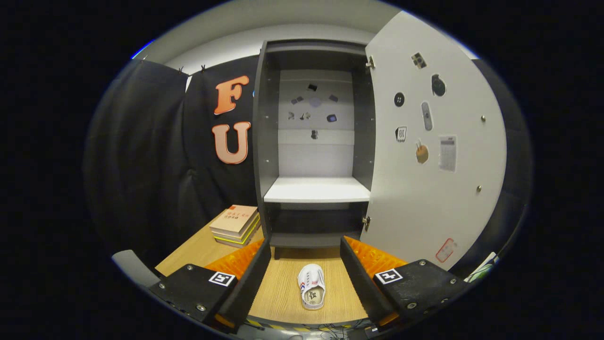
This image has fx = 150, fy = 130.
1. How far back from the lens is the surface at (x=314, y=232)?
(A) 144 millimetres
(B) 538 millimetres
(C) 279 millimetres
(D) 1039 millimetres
B
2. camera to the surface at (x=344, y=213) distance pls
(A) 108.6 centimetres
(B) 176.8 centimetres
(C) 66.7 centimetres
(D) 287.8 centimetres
C
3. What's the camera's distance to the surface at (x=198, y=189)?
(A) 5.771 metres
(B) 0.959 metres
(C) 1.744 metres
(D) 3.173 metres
B
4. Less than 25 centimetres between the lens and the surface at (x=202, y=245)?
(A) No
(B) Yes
A
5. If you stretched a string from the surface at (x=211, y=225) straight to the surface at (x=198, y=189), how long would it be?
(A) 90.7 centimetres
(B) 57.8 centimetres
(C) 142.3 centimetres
B
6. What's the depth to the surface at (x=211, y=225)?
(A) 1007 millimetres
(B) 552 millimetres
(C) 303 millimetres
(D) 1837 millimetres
B
